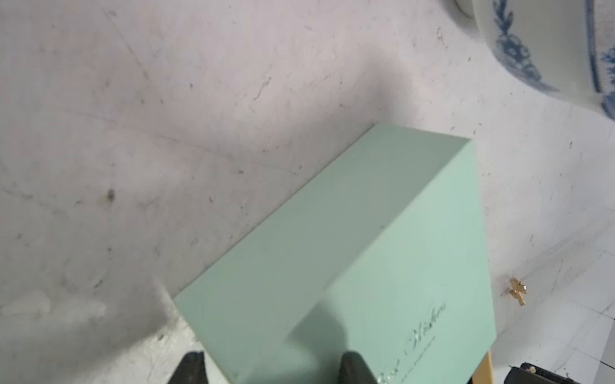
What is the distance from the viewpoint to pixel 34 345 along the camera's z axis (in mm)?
81

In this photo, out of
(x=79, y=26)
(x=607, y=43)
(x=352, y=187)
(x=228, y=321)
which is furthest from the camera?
(x=607, y=43)

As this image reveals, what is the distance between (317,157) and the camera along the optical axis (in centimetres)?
12.4

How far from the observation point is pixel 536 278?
1.025ft

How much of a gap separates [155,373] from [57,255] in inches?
1.79

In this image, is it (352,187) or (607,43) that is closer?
(352,187)

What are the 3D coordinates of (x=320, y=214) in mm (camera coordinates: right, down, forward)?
(3, 5, 110)

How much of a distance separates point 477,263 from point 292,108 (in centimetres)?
8.0

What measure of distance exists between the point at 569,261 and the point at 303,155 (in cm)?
33.7

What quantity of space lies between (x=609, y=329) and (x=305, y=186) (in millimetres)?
647

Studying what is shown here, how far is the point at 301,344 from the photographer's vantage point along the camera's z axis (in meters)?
0.087

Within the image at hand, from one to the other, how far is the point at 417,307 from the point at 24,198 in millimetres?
104

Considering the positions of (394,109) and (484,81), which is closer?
(394,109)

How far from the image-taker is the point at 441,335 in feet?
0.435

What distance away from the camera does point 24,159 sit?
6.9cm

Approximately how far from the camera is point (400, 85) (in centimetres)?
14.3

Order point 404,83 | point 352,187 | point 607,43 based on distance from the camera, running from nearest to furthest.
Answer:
point 352,187 < point 404,83 < point 607,43

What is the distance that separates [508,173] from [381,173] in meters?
0.147

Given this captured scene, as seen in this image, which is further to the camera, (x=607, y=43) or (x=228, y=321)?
(x=607, y=43)

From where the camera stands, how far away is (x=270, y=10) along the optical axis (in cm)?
9.7

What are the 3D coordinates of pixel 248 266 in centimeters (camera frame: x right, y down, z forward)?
(-1.6, 1.8, 10.3)

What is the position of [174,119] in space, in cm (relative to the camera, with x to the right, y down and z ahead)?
(-3.2, -1.7, 8.8)

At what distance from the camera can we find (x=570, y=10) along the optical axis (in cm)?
10.2
